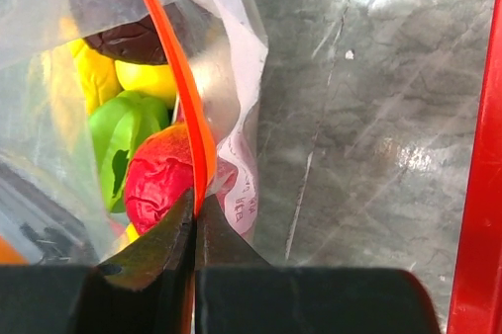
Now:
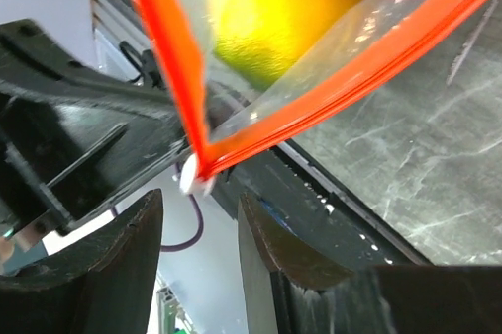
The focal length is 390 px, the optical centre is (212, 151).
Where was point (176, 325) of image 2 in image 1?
out of view
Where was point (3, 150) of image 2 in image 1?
moved
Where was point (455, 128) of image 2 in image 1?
hidden
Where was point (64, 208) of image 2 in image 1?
out of view
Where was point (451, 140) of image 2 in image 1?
hidden
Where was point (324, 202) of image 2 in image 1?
out of view
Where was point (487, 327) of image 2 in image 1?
on the gripper
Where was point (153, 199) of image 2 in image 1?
on the gripper
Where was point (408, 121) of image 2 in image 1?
hidden
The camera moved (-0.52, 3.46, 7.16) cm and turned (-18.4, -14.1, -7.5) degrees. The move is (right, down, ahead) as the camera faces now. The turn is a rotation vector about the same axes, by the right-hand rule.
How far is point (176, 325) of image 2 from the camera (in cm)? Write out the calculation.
Match in image 1: out of view, so can't triangulate
Estimated depth ≈ 86.7 cm
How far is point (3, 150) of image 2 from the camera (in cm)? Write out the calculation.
Match in image 1: it moved, so can't triangulate
Estimated depth ≈ 16.9 cm
